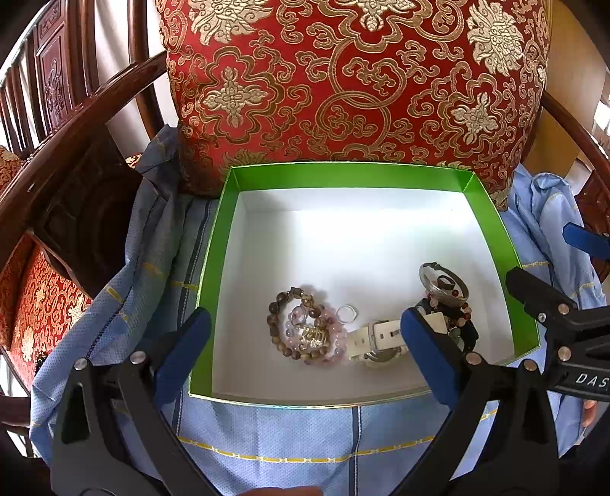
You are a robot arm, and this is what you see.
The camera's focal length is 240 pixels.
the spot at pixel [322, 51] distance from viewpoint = 5.3 in
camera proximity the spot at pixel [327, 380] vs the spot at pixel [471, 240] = the spot at pixel [327, 380]
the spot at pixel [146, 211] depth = 7.7 in
